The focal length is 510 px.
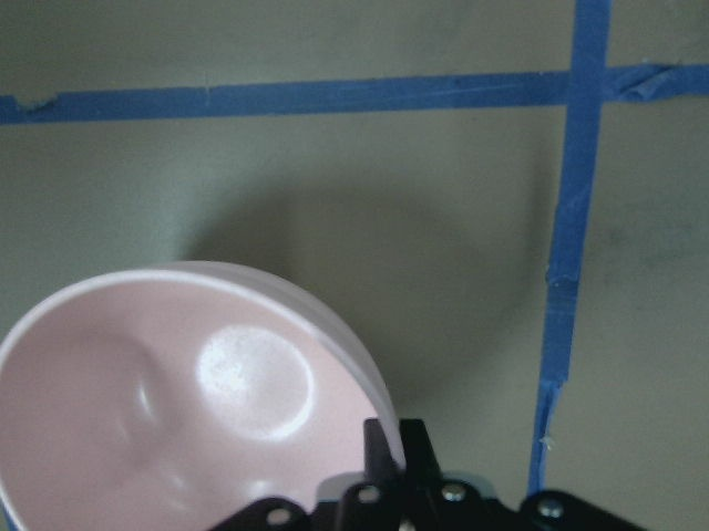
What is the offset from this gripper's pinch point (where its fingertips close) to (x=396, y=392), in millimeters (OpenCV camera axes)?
(3, -9, 39)

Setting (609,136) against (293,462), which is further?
(293,462)

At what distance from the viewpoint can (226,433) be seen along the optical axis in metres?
0.19

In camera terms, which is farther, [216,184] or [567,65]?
[216,184]

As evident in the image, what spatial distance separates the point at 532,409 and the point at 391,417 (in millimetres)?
83

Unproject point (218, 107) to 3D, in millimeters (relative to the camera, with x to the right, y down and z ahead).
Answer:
(-46, -54, 173)

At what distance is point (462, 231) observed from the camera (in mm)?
176

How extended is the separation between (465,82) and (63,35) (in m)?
0.13

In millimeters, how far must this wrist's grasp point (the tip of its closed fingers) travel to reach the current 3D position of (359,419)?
19

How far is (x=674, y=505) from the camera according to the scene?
20.0cm

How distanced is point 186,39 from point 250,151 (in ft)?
0.13

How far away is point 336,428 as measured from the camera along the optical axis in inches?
7.20

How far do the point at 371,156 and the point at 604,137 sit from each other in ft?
0.24

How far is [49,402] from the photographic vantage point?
0.515ft

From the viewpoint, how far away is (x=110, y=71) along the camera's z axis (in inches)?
6.83

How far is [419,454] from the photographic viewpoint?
13.5 cm

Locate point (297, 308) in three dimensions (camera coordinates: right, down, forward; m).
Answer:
(-0.016, 0.011, 0.137)

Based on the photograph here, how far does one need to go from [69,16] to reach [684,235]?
0.703ft

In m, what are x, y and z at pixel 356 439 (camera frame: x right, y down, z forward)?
(0.000, 0.060, 0.177)

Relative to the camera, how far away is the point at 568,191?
16.7 centimetres

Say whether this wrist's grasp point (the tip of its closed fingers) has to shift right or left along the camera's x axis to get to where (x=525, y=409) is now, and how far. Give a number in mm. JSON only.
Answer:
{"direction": "right", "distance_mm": 52}

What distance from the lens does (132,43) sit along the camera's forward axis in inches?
6.68

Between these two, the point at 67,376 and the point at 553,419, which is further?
the point at 553,419

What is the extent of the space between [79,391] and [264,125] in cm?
10.5

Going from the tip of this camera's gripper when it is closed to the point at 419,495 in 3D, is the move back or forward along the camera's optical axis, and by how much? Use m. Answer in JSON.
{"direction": "back", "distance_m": 0.042}
